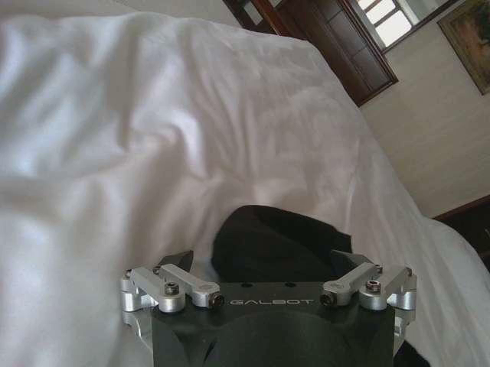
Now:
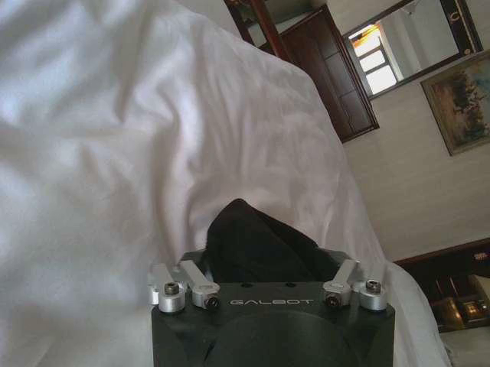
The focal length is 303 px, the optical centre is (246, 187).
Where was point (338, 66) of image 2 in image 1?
[344, 26]
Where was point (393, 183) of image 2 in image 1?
[423, 135]
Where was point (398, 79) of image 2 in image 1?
[413, 23]
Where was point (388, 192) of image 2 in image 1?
[419, 146]
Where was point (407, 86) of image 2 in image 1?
[424, 29]
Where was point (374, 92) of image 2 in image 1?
[387, 44]
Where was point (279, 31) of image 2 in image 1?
[274, 5]
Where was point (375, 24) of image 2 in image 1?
out of view
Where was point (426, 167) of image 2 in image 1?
[456, 112]
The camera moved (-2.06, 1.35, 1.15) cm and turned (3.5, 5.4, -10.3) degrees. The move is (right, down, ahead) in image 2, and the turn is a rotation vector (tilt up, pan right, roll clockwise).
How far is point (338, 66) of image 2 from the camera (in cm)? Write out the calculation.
Same point in image 1: (344, 26)
Lens distortion: small
Without the rotation = (344, 26) rotated by (-3.5, -5.4, 10.3) degrees = (335, 69)
Parallax in x = 335 - 338 = -3 px, too small to triangulate
Depth: about 265.8 cm
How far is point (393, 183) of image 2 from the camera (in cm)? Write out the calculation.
Same point in image 1: (423, 135)
Lens distortion: small
Without the rotation = (423, 135) rotated by (-3.5, -5.4, 10.3) degrees = (390, 184)
Parallax in x = 390 - 393 = -3 px, too small to triangulate
Depth: about 322.8 cm
